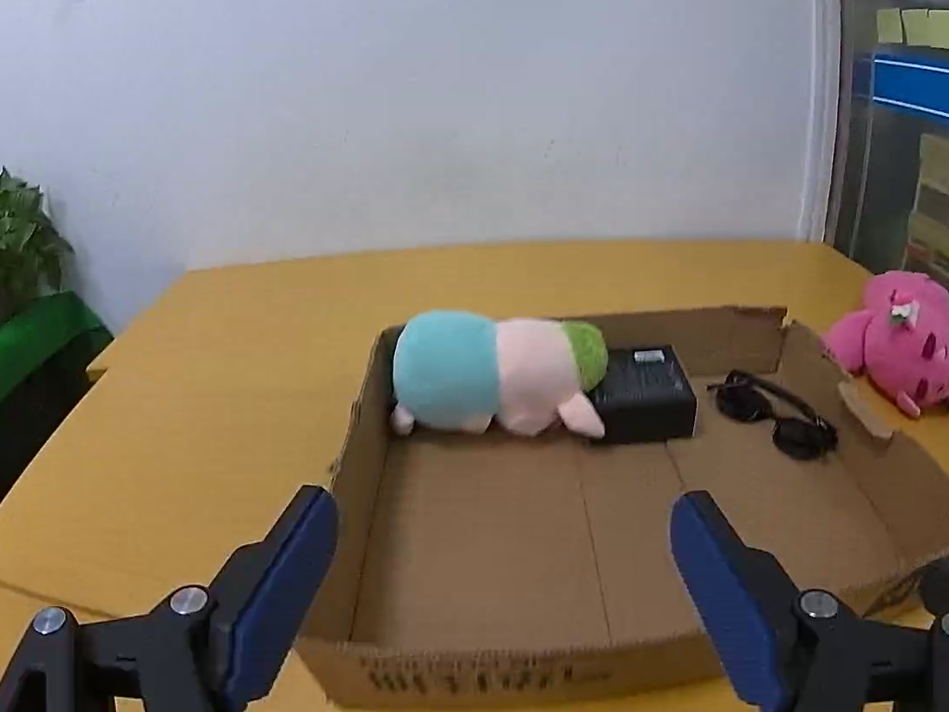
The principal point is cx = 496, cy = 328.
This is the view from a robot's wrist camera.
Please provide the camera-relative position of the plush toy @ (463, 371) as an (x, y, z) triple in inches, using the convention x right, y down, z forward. -1.2, 0.8, 16.9
